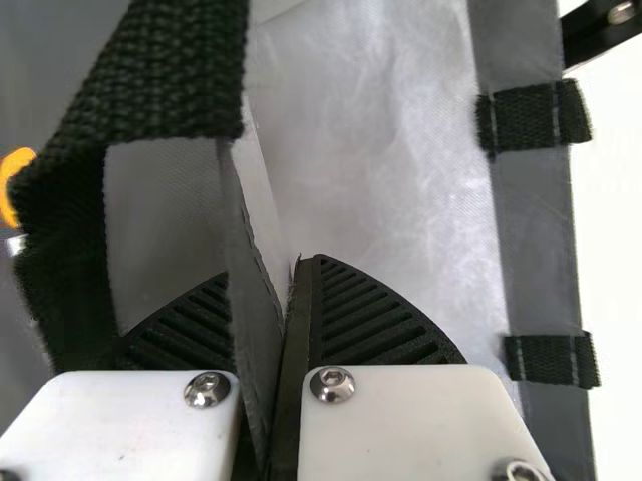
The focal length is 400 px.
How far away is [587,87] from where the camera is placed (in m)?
0.309

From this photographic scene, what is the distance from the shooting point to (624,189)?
0.338m

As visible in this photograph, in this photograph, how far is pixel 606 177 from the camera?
33.9 cm

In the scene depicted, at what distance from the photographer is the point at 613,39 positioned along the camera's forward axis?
283 mm

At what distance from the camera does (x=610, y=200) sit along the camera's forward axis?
1.128 feet

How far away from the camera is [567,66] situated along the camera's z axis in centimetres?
30.6

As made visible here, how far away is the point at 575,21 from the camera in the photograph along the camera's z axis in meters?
0.288
